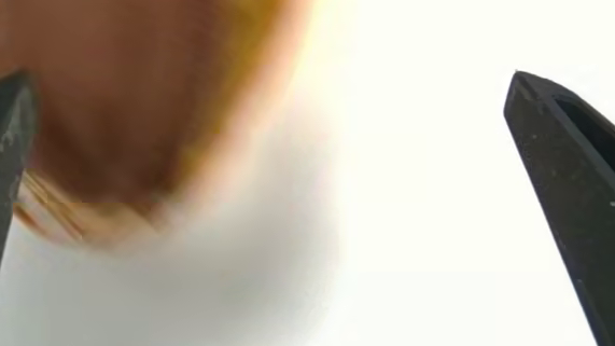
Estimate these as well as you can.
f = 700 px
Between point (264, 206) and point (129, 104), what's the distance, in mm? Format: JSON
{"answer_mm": 80}
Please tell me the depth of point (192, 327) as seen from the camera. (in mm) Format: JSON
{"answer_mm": 302}
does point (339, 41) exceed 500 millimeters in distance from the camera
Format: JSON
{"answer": false}
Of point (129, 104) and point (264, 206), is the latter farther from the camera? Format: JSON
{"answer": true}
